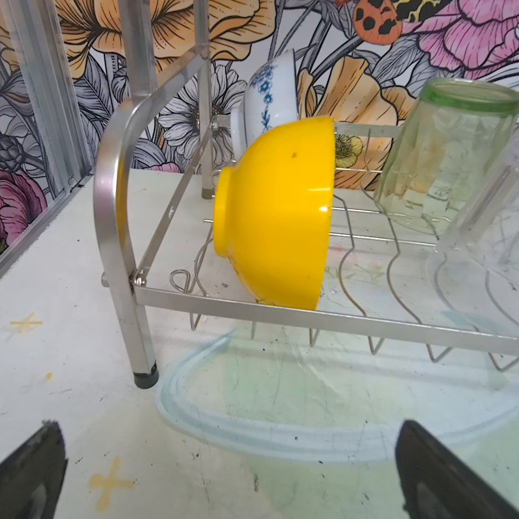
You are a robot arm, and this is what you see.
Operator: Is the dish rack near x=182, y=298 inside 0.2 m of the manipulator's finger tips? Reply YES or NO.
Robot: YES
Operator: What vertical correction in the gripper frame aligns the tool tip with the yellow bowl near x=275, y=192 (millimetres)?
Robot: Move the gripper 40 mm up.
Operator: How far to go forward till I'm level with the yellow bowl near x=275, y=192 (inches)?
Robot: Around 3.6 in to go.
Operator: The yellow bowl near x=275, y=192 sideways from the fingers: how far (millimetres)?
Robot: It comes to 22 mm to the right.
